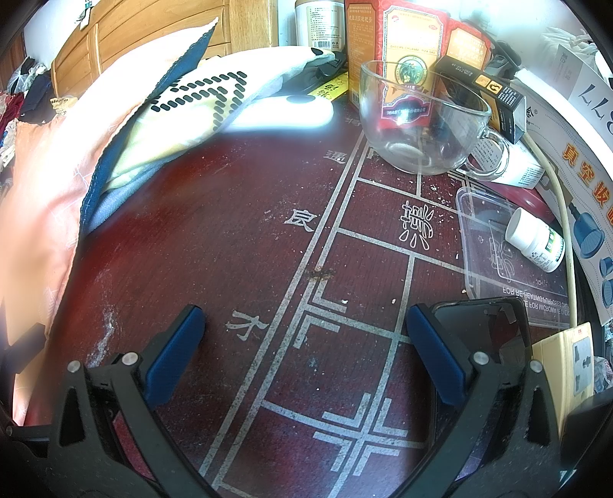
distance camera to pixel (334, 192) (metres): 0.160
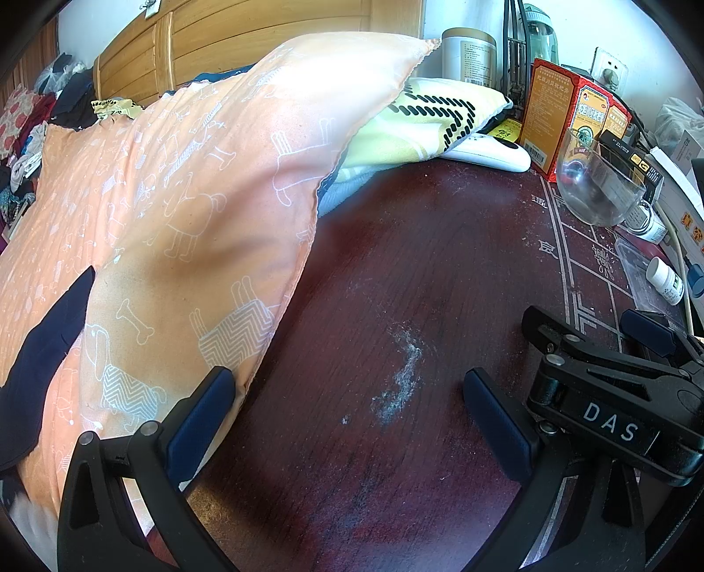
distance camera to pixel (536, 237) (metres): 0.128
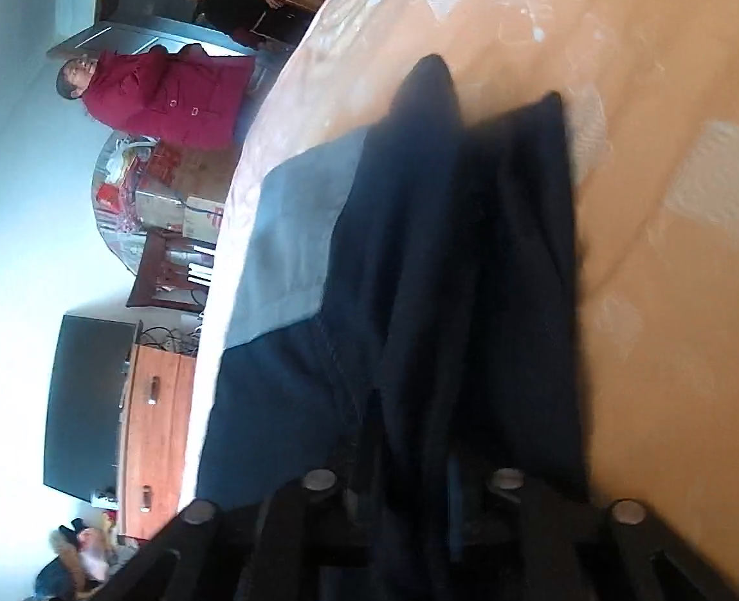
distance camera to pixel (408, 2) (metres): 0.275
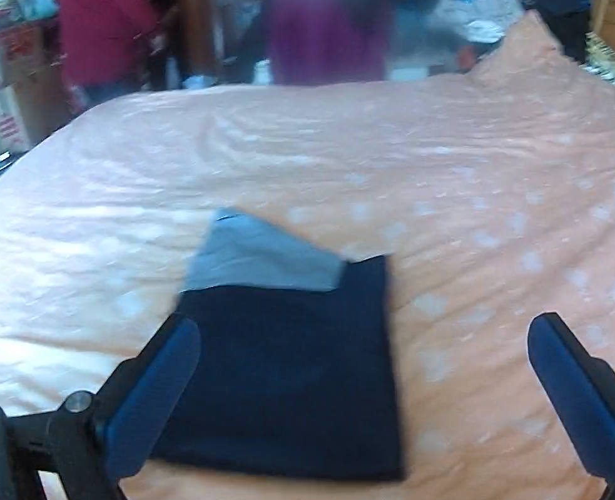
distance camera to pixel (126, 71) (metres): 1.607
